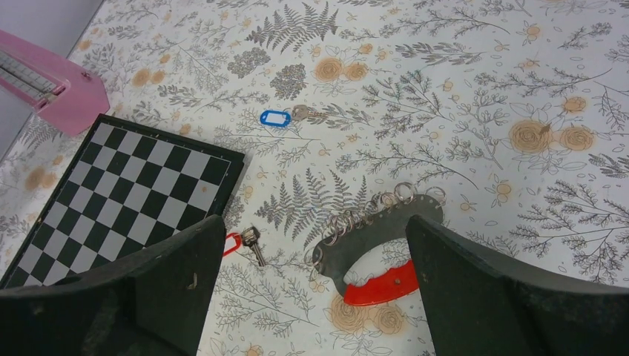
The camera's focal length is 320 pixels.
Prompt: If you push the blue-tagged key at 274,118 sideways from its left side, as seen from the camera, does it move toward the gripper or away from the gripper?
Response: toward the gripper

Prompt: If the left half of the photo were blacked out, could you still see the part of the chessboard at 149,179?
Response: no

